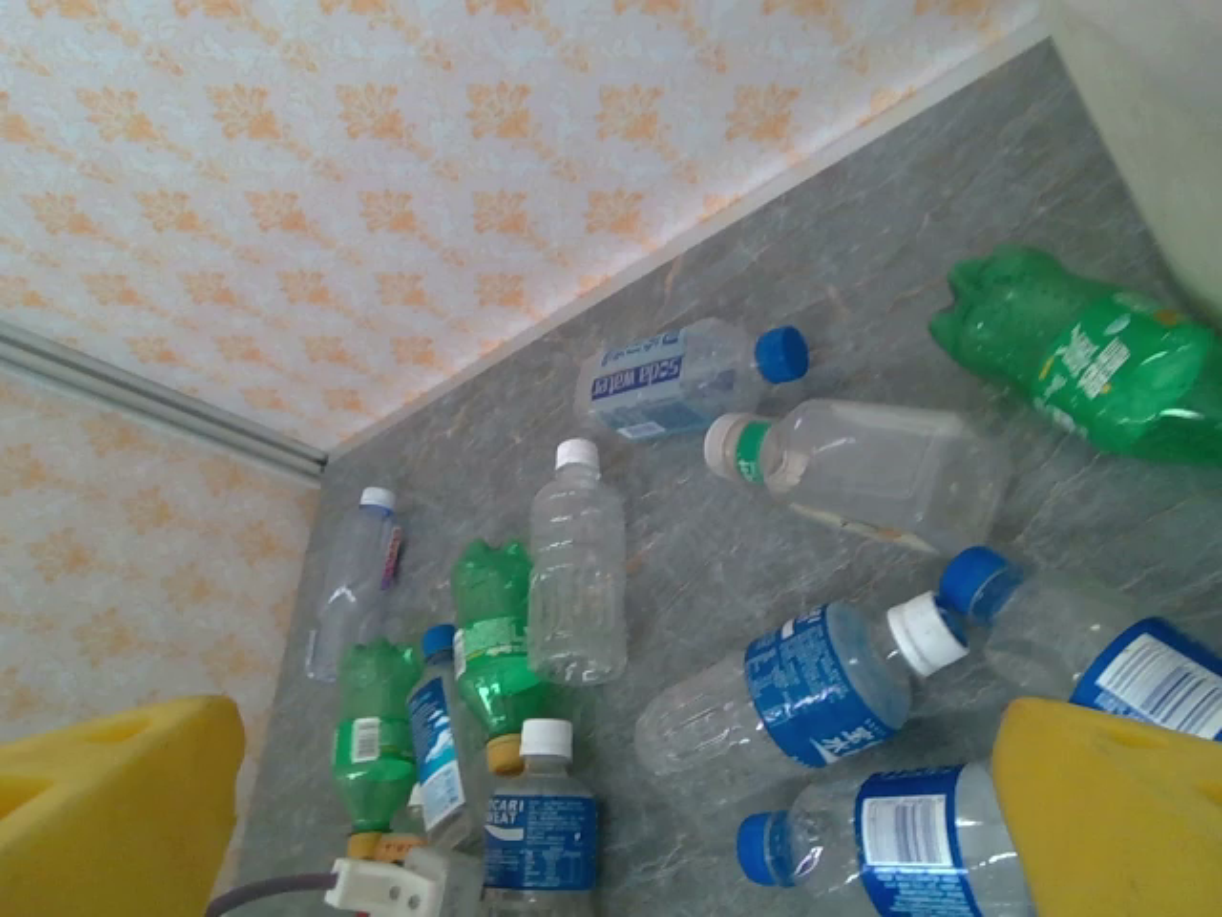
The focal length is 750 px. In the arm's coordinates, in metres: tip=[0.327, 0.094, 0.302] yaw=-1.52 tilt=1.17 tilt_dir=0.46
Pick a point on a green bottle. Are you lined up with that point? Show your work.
Green bottle: pixel (1110, 362)
Going straight down, the gripper lands at: (1149, 849)
Error right in the image ≈ 0.053 m (measured parallel to the ground, though from here the point appears left of the landing spot)
Error up in the image ≈ 0.162 m
Image right, in the arm's axes = (cos(yaw), sin(yaw)) = (cos(-1.52), sin(-1.52)) = (0.051, -0.999)
Image up, in the arm's axes = (-sin(yaw), cos(yaw)) = (0.999, 0.051)
Move = error right * image right + error up * image up = 0.053 * (0.051, -0.999) + 0.162 * (0.999, 0.051) = (0.165, -0.045) m
Target = tip + move = (0.327, 0.094) + (0.165, -0.045) = (0.492, 0.049) m
Length of the move = sqrt(0.165^2 + (-0.045)^2) = 0.171 m
Lined up (within 0.02 m)? 0.171 >= 0.02, so no
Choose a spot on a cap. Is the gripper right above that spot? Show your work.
Cap: pixel (783, 354)
Going straight down, the gripper lands at: (1149, 849)
Error right in the image ≈ -0.092 m
Error up in the image ≈ 0.255 m
Image right, in the arm's axes = (cos(yaw), sin(yaw)) = (cos(-1.52), sin(-1.52)) = (0.051, -0.999)
Image up, in the arm's axes = (-sin(yaw), cos(yaw)) = (0.999, 0.051)
Move = error right * image right + error up * image up = -0.092 * (0.051, -0.999) + 0.255 * (0.999, 0.051) = (0.250, 0.105) m
Target = tip + move = (0.327, 0.094) + (0.250, 0.105) = (0.577, 0.199) m
Length of the move = sqrt(0.250^2 + 0.105^2) = 0.271 m
Lined up (within 0.02 m)? 0.271 >= 0.02, so no
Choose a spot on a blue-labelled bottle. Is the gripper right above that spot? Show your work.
Blue-labelled bottle: pixel (669, 383)
Going straight down, the gripper lands at: (1149, 849)
Error right in the image ≈ -0.163 m
Error up in the image ≈ 0.261 m
Image right, in the arm's axes = (cos(yaw), sin(yaw)) = (cos(-1.52), sin(-1.52)) = (0.051, -0.999)
Image up, in the arm's axes = (-sin(yaw), cos(yaw)) = (0.999, 0.051)
Move = error right * image right + error up * image up = -0.163 * (0.051, -0.999) + 0.261 * (0.999, 0.051) = (0.252, 0.176) m
Target = tip + move = (0.327, 0.094) + (0.252, 0.176) = (0.579, 0.270) m
Length of the move = sqrt(0.252^2 + 0.176^2) = 0.307 m
Lined up (within 0.02 m)? 0.307 >= 0.02, so no
